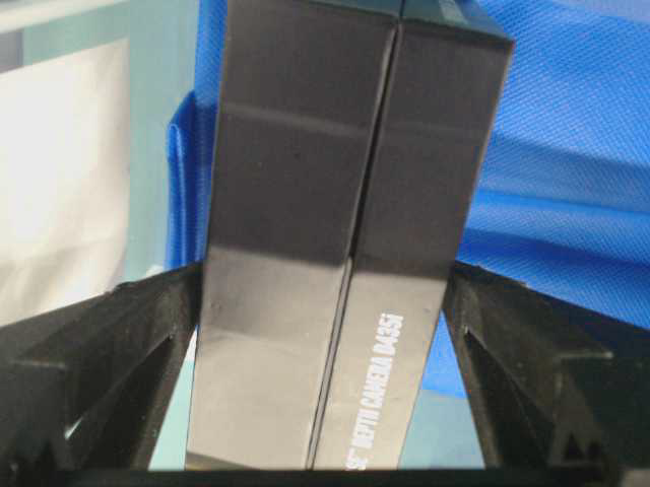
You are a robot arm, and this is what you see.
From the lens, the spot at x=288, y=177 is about 13.1 cm away.
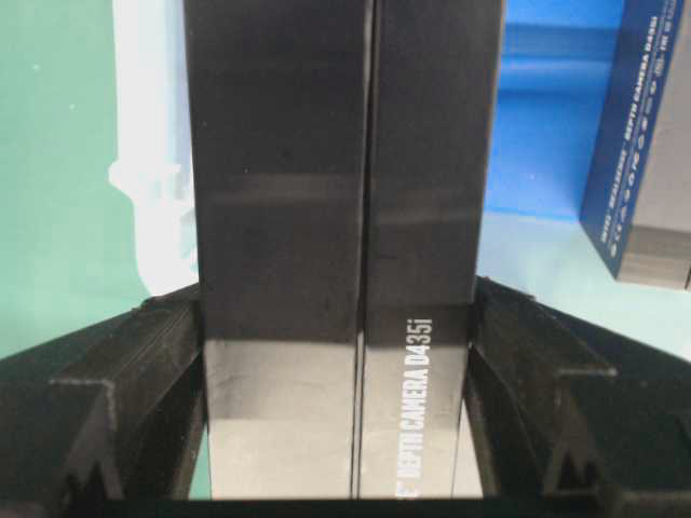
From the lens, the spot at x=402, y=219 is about 12.0 cm away.
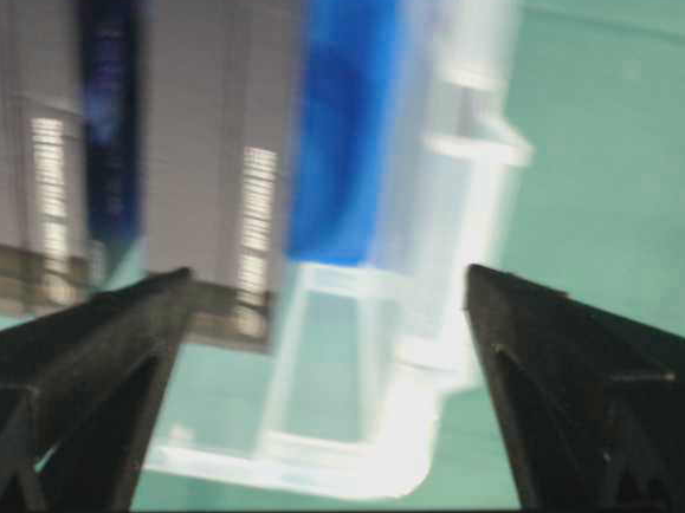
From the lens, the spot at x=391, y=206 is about 35.4 cm away.
